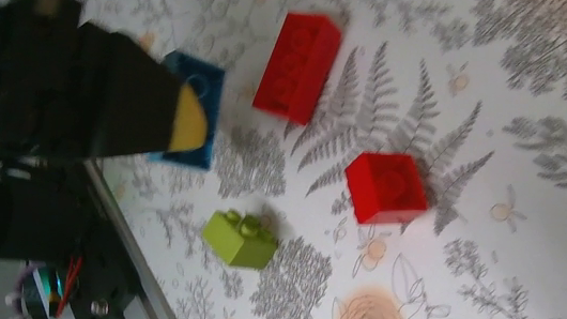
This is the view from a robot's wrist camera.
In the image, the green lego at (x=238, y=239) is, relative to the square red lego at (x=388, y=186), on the left.
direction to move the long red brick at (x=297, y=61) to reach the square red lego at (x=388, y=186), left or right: right
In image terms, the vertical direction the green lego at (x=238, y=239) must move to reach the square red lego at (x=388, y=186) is up.
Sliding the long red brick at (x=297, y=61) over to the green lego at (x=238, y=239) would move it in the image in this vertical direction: down.
